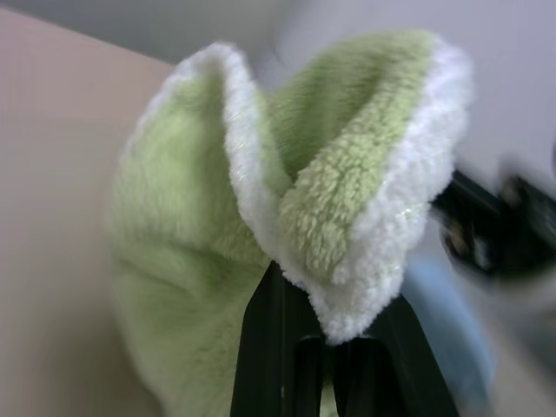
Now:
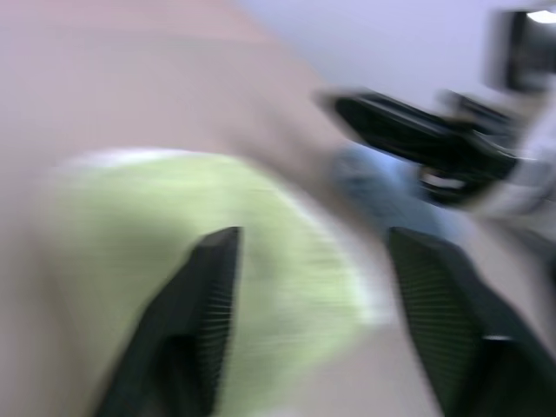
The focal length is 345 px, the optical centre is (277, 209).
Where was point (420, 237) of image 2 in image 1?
on the gripper
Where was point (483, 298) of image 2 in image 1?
on the gripper
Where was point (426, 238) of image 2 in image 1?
on the gripper
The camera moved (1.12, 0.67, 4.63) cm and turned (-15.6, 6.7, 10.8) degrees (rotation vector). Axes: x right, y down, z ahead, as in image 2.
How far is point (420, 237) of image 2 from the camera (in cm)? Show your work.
In image 1: it moves with the camera, so can't triangulate
Depth by eye ≈ 8.9 cm
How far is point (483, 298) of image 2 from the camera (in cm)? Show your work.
In image 1: it moves with the camera, so can't triangulate
Depth by eye ≈ 6.6 cm
